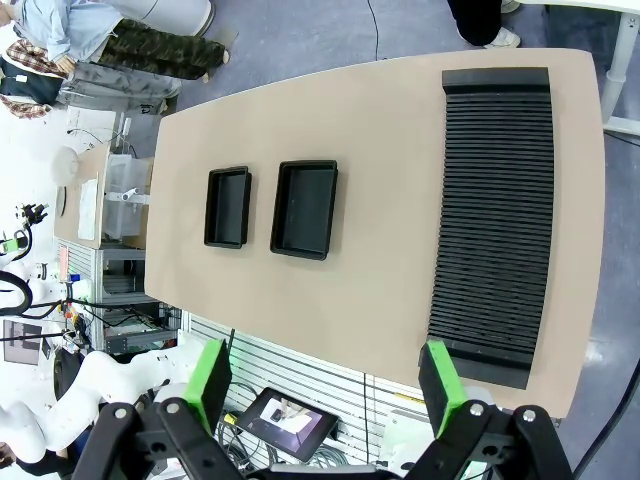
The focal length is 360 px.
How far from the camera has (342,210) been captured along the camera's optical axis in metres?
0.676

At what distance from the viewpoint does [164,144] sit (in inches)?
41.37

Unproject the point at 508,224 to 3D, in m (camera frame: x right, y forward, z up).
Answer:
(0.284, 0.486, 0.039)

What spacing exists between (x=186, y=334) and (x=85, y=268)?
116.6 cm

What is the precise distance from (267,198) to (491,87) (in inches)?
20.22

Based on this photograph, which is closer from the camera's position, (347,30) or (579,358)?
(579,358)

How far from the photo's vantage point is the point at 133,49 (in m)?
1.749

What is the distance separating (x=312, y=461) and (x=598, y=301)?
1.155m

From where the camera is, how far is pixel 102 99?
2153 millimetres

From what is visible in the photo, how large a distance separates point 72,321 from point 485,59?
2.425 m

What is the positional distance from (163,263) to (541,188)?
1005 mm

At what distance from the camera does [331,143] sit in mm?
691

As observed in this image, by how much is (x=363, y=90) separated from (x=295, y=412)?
77.7 centimetres

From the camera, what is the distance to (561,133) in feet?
1.462

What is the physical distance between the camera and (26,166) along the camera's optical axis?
7.970ft

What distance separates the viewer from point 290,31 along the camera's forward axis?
1.894 meters

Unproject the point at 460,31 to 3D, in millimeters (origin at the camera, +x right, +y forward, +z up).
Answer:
(592, 1226, 918)

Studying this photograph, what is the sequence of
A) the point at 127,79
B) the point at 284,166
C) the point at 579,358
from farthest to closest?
the point at 127,79, the point at 284,166, the point at 579,358

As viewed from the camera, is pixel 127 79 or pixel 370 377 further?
pixel 127 79

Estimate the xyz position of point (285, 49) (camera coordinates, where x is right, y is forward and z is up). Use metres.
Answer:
(-0.203, 1.910, 1.202)

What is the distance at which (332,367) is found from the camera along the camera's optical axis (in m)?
0.849

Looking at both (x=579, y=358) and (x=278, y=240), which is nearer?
(x=579, y=358)

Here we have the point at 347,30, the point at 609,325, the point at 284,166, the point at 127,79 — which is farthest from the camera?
the point at 127,79
